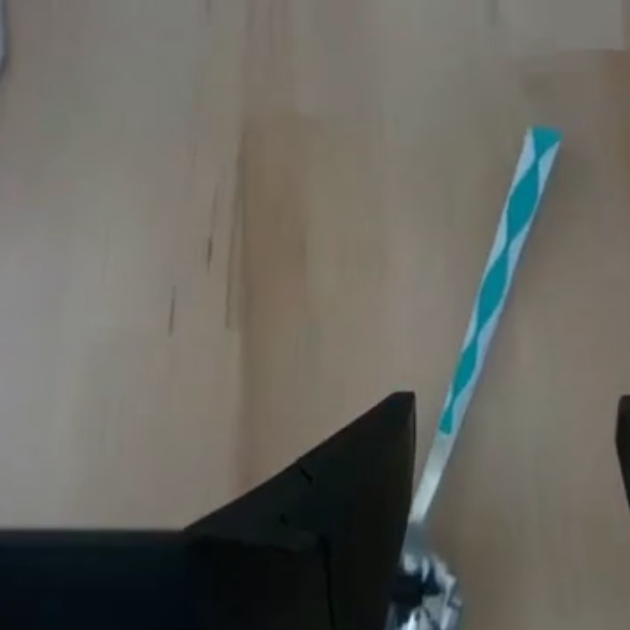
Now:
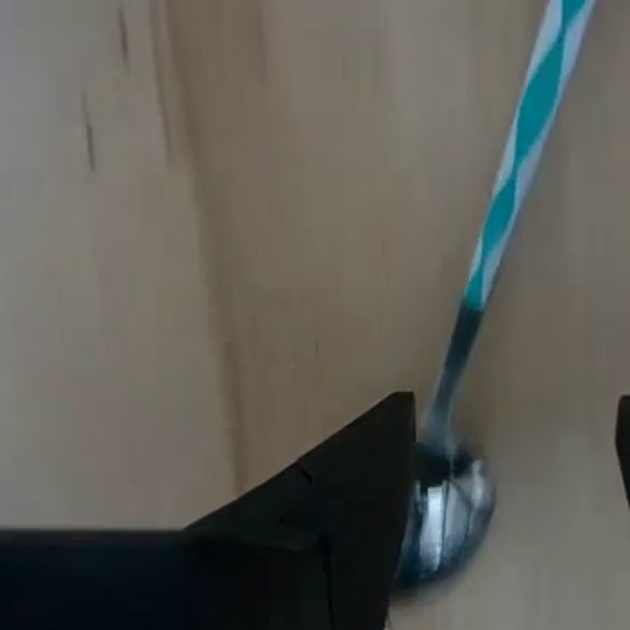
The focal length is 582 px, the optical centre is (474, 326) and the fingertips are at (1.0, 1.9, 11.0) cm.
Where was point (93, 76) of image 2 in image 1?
[184, 272]
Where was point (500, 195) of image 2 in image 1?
[466, 351]
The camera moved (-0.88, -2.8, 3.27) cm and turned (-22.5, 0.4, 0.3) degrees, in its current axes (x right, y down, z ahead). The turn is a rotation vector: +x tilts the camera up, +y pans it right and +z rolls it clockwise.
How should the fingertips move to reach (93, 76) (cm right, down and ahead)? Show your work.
Match in image 1: (184, 272)
Lens distortion: small
Corrected for the turn = (184, 272) rotated by (22.5, -0.4, -0.3) degrees = (141, 20)
Parallax in y = 20 - 76 = -56 px
Pixels from centre = 20 - 326 = -306 px
Depth = (focal length · move down - pixels from centre · move ahead) / parallax = (582 · (-2.8) - (-306) · 3.27) / (-56) = (-1629.6 - (-1000.62)) / (-56) = -628.98 / (-56) = 11.2 cm
Right of the camera = (x - centre x) · depth / focal length = (93 - 474) · 11.2 / 582 = -7.3 cm
Down from the camera = (y - centre y) · depth / focal length = (76 - 326) · 11.2 / 582 = -4.8 cm
From the fingertips = (right, down, depth) - fingertips = (-7.3, -4.8, 11.2) - (1.0, 1.9, 11.0) = (-8.3, -6.7, 0.2) cm
Between the fingers? no
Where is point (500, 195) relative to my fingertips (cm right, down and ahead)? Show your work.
Match in image 1: (466, 351)
Lens distortion: small
Corrected for the turn = (466, 351) rotated by (22.5, -0.4, -0.3) degrees = (461, 114)
Parallax in y = 114 - 195 = -81 px
Pixels from centre = 114 - 326 = -212 px
Depth = (focal length · move down - pixels from centre · move ahead) / parallax = (582 · (-2.8) - (-212) · 3.27) / (-81) = (-1629.6 - (-693.24)) / (-81) = -936.36 / (-81) = 11.6 cm
Right of the camera = (x - centre x) · depth / focal length = (500 - 474) · 11.6 / 582 = 0.5 cm
Down from the camera = (y - centre y) · depth / focal length = (195 - 326) · 11.6 / 582 = -2.6 cm
From the fingertips = (right, down, depth) - fingertips = (0.5, -2.6, 11.6) - (1.0, 1.9, 11.0) = (-0.5, -4.5, 0.6) cm
Between the fingers? no
